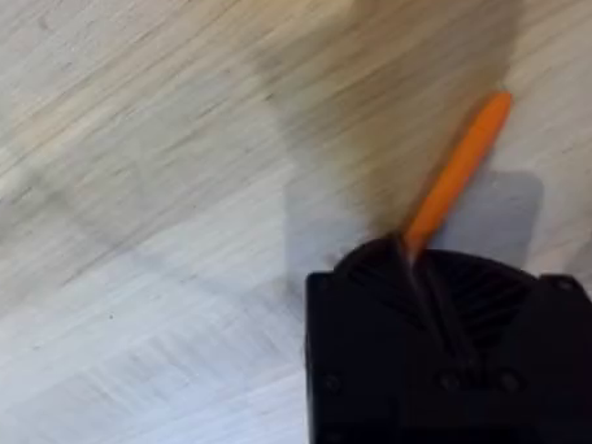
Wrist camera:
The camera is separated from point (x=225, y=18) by 6.7 in.
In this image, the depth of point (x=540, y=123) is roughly 7.2 in.
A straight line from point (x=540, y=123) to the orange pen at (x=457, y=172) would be 1.4 in long.
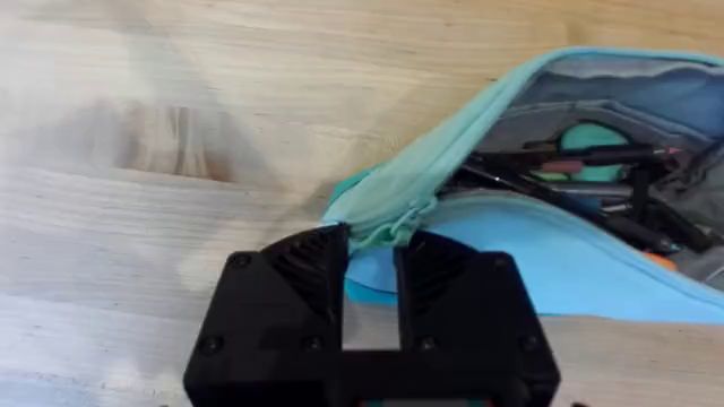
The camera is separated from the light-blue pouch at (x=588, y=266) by 7.5 in.
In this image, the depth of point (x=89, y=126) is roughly 10.8 in.
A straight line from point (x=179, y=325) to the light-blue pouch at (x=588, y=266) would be 9.5 in long.
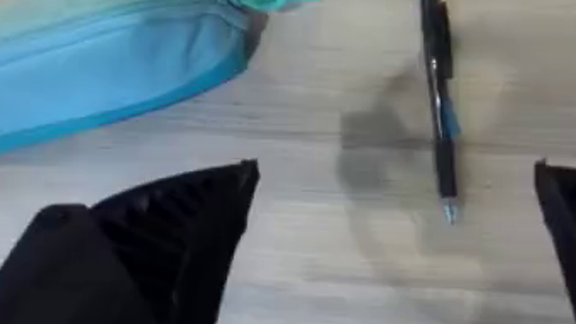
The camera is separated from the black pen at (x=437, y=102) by 14.7 in.
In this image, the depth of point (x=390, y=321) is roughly 16.0 in.
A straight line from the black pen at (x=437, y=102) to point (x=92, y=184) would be 9.2 in long.
